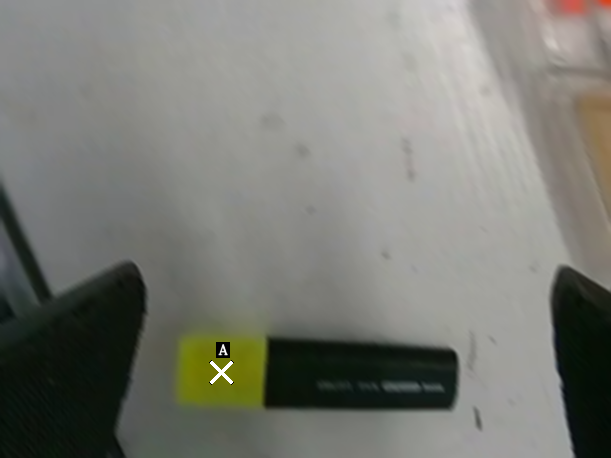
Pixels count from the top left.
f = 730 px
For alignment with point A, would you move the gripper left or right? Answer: Left
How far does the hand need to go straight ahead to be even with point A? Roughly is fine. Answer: 4 cm
